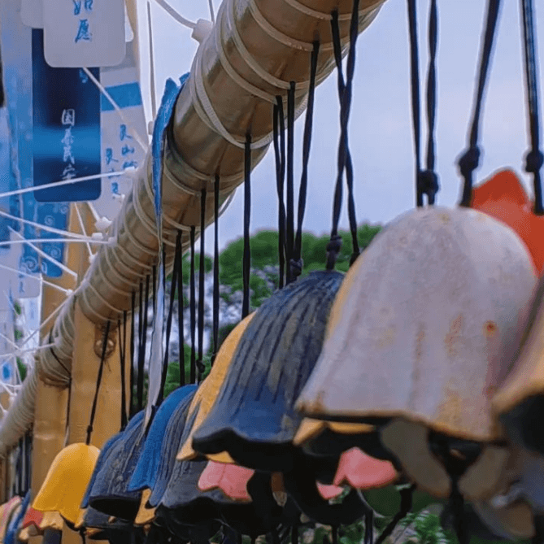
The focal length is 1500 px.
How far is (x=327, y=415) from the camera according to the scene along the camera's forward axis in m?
0.97

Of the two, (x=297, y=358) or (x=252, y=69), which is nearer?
(x=297, y=358)

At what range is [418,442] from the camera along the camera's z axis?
3.50 feet

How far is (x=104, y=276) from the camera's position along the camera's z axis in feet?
12.5

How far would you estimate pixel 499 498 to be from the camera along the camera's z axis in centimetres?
105

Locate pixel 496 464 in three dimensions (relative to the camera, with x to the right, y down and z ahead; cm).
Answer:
(16, 13, 105)

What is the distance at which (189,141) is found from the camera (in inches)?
97.3

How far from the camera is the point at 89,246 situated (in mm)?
4803

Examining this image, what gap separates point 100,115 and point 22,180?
105cm

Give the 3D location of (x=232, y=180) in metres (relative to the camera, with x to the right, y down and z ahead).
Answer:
(-0.07, -0.16, 2.63)

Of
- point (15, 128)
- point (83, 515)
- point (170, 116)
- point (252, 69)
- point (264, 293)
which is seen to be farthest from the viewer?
point (264, 293)

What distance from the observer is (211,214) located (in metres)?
2.83

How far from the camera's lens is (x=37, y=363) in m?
6.20

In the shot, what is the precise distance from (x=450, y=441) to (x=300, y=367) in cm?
28

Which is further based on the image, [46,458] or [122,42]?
[46,458]

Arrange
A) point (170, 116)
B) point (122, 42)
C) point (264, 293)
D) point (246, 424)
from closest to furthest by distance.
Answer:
point (246, 424)
point (170, 116)
point (122, 42)
point (264, 293)

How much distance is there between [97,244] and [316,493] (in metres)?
2.81

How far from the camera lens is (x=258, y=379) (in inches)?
49.6

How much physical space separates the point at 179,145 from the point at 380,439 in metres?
1.51

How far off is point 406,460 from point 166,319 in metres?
1.73

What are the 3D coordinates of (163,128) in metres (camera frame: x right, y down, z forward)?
(-0.18, -0.24, 2.48)

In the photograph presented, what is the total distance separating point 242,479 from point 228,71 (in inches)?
28.2
